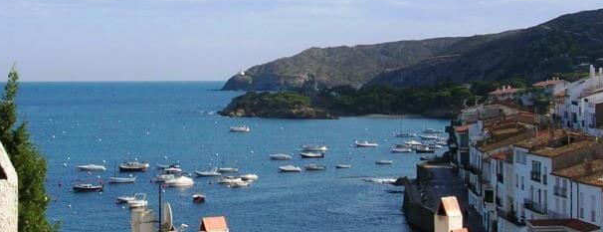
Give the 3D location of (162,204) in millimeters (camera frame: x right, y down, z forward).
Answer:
(-1651, 1055, 14032)

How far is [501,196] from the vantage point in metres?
60.4

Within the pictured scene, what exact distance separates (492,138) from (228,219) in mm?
15755

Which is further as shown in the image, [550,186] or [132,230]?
[550,186]

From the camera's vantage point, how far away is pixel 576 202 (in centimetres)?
4973

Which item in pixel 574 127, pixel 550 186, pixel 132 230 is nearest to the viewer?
pixel 132 230

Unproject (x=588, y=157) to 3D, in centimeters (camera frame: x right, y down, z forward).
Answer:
(1257, 185, 5327)

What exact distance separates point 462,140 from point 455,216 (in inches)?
2724

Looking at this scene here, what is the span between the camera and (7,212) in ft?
13.5

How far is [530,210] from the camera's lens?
54150mm

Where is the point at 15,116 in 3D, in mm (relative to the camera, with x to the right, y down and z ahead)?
(-4475, 12, 18301)

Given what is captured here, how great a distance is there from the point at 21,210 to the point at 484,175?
166ft

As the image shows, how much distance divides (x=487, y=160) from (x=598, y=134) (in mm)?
9157

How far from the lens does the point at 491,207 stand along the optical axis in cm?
6203

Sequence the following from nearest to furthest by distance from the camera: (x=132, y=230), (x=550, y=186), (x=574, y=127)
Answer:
(x=132, y=230), (x=550, y=186), (x=574, y=127)

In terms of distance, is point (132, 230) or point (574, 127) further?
point (574, 127)

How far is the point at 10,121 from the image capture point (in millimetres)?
18047

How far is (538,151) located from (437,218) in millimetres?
43905

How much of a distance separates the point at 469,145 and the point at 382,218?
799cm

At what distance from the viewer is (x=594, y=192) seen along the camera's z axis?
47726mm

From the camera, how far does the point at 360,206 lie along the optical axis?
77.4 meters

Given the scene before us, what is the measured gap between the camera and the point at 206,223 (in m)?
13.8
